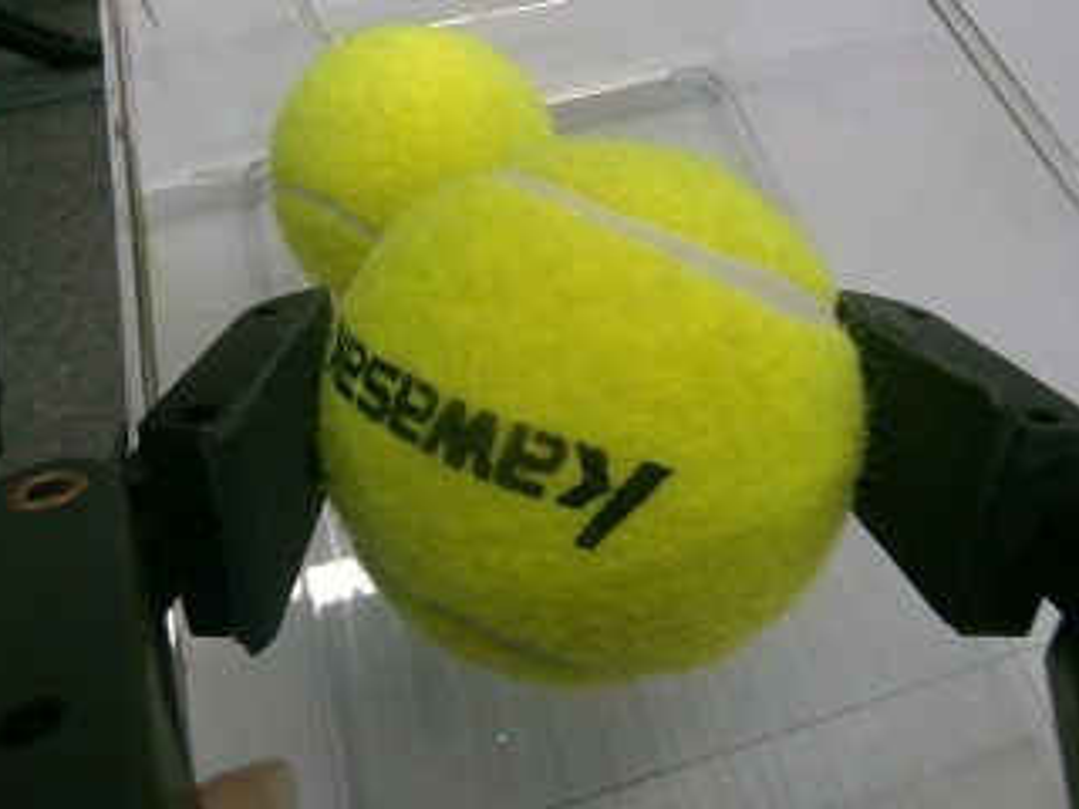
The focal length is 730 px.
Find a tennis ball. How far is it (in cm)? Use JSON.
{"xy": [595, 409], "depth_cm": 7.8}
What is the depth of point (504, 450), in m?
0.08
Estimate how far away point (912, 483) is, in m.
0.09
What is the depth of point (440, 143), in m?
0.15
